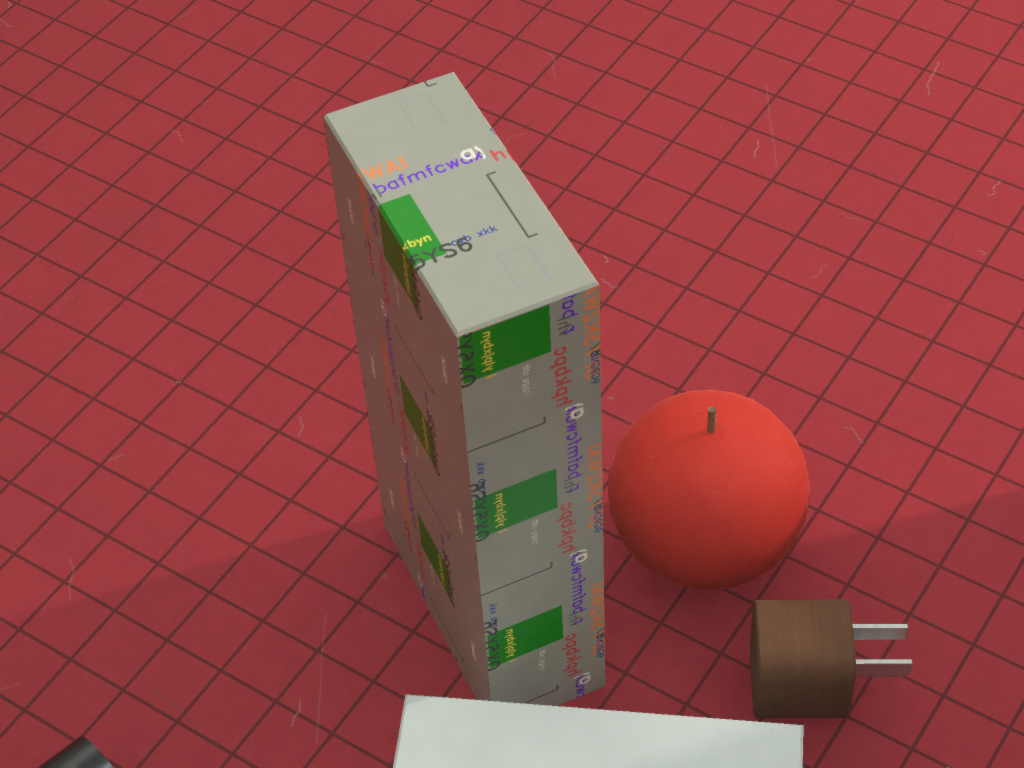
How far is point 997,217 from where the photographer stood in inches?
29.90

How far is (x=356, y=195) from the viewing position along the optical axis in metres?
0.54

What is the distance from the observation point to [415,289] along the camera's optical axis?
1.669ft

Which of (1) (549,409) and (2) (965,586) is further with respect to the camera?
(2) (965,586)

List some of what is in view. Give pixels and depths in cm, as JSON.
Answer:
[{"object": "charger", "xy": [812, 657], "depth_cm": 59.9}]

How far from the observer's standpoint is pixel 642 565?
2.173ft

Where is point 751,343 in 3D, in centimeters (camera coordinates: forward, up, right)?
(72.4, 1.4, 8.6)

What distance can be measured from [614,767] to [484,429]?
122mm

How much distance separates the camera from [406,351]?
1.789 feet

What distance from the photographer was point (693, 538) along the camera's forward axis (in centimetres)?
61.7

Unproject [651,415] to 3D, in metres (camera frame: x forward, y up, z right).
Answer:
(0.636, -0.010, 0.044)

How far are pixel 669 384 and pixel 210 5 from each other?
28.6cm

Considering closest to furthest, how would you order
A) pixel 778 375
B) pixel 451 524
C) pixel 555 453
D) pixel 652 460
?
1. pixel 555 453
2. pixel 451 524
3. pixel 652 460
4. pixel 778 375

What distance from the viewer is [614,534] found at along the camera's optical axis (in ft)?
2.20

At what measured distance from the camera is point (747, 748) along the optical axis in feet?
1.90

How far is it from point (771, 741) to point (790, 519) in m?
0.08

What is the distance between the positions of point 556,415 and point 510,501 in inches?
1.24

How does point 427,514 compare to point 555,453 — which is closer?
point 555,453
